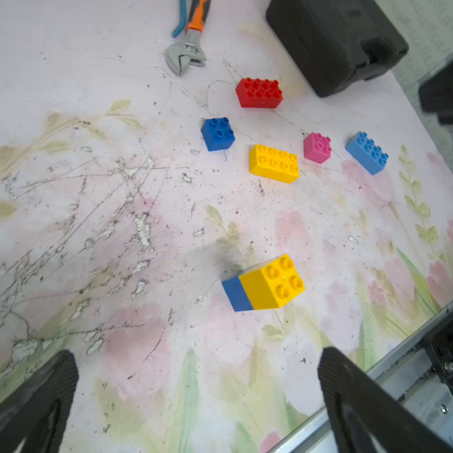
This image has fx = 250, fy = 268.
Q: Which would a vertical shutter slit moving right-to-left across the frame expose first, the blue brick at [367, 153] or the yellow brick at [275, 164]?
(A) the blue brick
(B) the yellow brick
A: A
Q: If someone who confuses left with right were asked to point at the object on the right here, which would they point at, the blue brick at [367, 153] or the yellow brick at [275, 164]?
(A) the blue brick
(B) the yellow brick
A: B
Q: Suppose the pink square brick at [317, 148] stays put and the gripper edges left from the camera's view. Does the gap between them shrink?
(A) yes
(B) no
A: B
